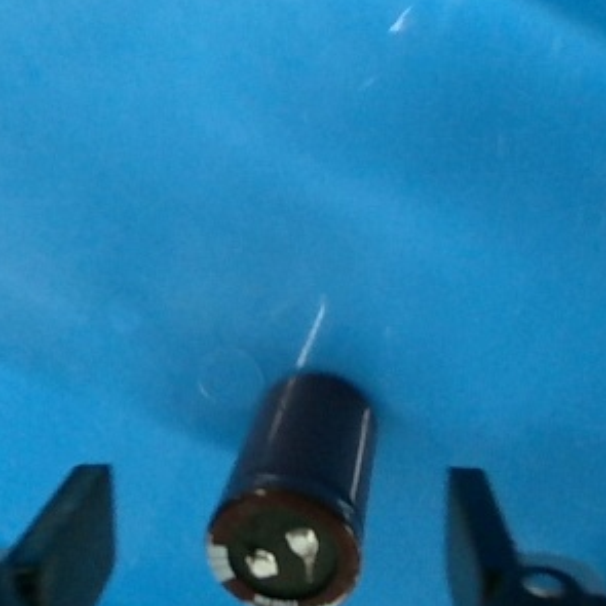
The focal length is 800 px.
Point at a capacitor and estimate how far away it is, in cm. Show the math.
Position in the image: (286, 526)
Edge pixels: (226, 486), (364, 502)
Span in pixels = sqrt((364 - 226)^2 + (502 - 486)^2) = 139 px
Real span ≈ 2.7 cm
Depth = focal length * real span / span in pixels = 800 * 2.7 / 139 = 15.5 cm
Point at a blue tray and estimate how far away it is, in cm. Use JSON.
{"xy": [130, 74], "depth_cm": 17.3}
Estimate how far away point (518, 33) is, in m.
0.158
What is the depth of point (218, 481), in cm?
20.3
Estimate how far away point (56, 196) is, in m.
0.184
